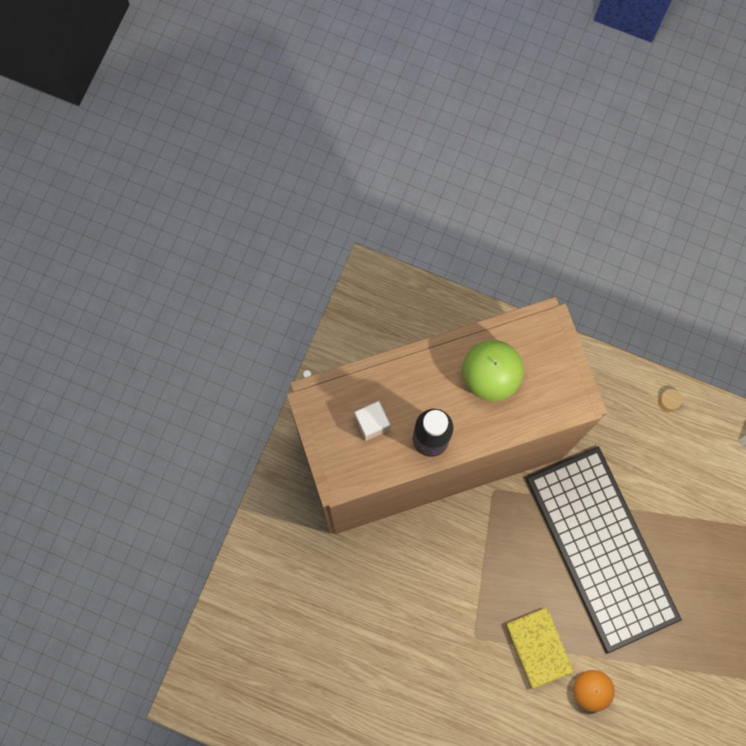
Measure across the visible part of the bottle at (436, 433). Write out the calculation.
Real size ≈ 4.7 cm
Endpoints: (415, 426), (450, 438)
Size in pixels = √((450 - 415)² + (438 - 426)²) = 37 px
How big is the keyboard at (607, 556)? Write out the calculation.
Real size ≈ 29.9 cm
Endpoints: (563, 462), (644, 636)
Size in pixels = √((644 - 563)² + (636 - 462)²) = 192 px
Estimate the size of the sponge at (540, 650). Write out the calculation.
Real size ≈ 10.6 cm
Endpoints: (526, 615), (552, 680)
Size in pixels = √((552 - 526)² + (680 - 615)²) = 70 px
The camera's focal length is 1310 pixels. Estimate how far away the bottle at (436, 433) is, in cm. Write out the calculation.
Distance = focal length · real size / size in pixels = 1310 · 4.7 / 37 = 166.4 cm
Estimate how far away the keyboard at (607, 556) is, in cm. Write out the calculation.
Distance = focal length · real size / size in pixels = 1310 · 29.9 / 192 = 204.0 cm
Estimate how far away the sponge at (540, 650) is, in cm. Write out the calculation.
Distance = focal length · real size / size in pixels = 1310 · 10.6 / 70 = 198.4 cm
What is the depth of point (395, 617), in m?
2.065
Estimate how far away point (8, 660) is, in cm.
277.3
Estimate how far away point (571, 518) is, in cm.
208.1
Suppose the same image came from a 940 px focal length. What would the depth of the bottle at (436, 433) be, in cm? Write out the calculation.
Distance = focal length · real size / size in pixels = 940 · 4.7 / 37 = 119.4 cm
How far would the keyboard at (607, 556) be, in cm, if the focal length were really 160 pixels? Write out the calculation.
Distance = focal length · real size / size in pixels = 160 · 29.9 / 192 = 24.9 cm
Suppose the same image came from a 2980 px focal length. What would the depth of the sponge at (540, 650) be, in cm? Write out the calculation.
Distance = focal length · real size / size in pixels = 2980 · 10.6 / 70 = 451.3 cm
